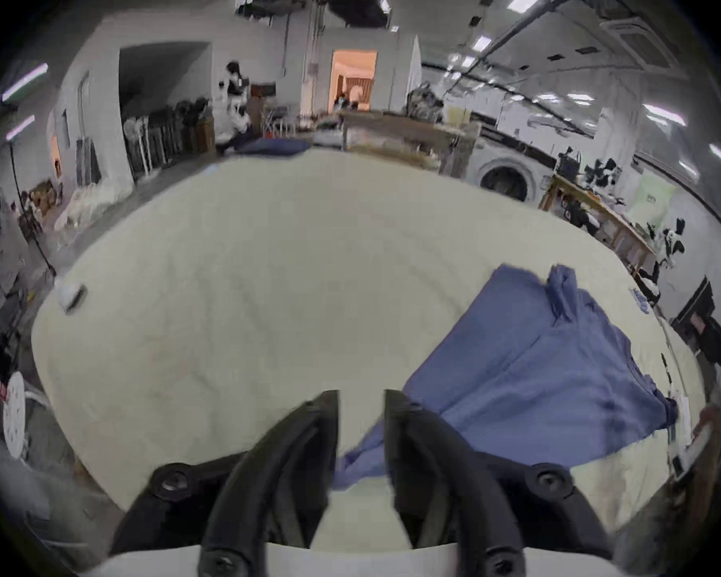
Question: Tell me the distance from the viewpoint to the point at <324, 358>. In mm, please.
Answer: about 228 millimetres

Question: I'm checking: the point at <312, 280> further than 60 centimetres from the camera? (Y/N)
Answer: N

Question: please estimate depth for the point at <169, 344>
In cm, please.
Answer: about 20.1 centimetres

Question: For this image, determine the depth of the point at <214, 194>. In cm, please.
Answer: about 41.8 centimetres

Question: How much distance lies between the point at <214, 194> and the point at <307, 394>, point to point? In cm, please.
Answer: about 47.2 centimetres

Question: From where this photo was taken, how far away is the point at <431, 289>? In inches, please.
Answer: about 12.3 inches

